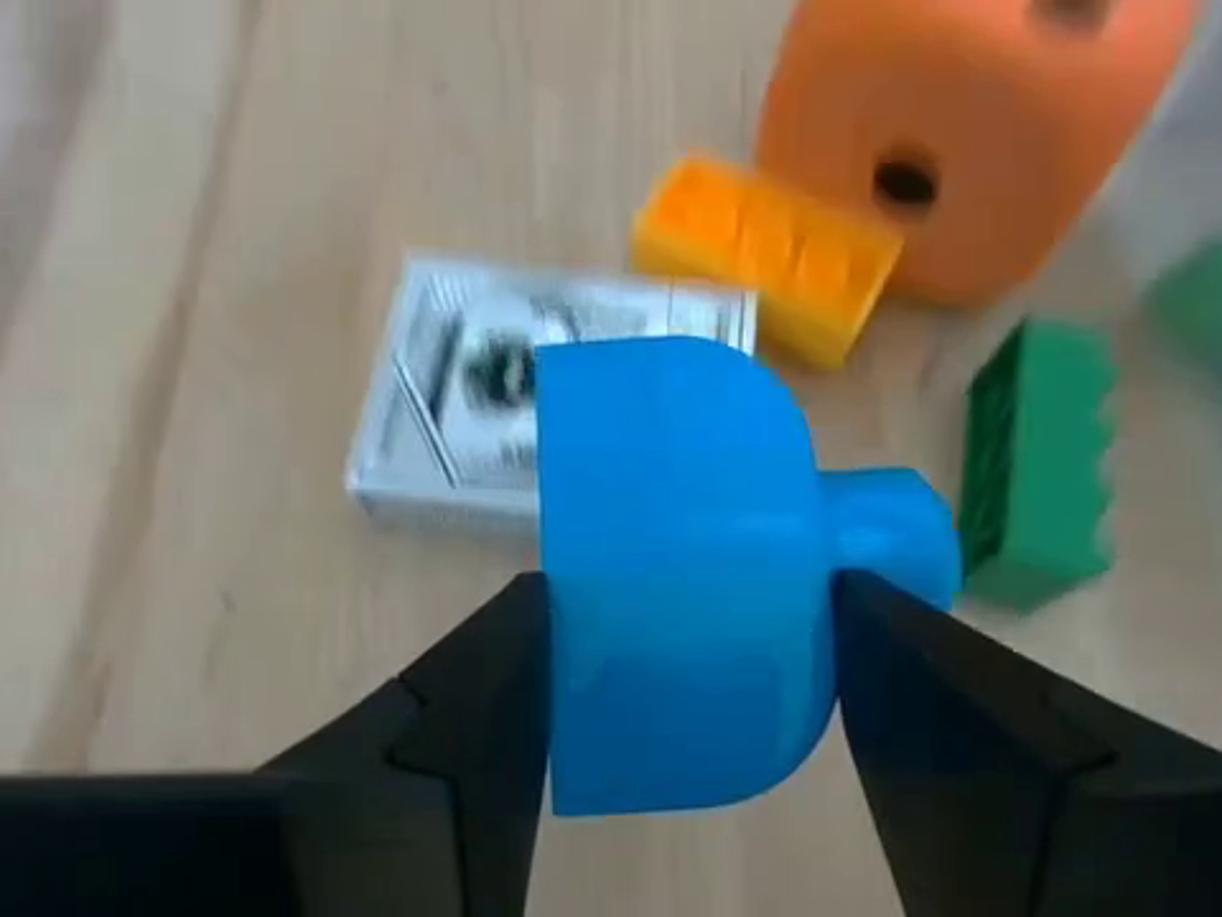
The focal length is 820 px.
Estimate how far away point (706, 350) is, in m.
0.12
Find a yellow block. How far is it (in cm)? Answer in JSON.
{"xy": [734, 230], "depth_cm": 21.3}
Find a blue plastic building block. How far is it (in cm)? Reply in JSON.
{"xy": [698, 526], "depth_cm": 10.2}
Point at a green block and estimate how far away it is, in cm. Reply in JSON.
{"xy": [1039, 424], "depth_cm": 18.2}
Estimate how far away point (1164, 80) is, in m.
0.17
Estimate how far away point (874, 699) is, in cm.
8.9
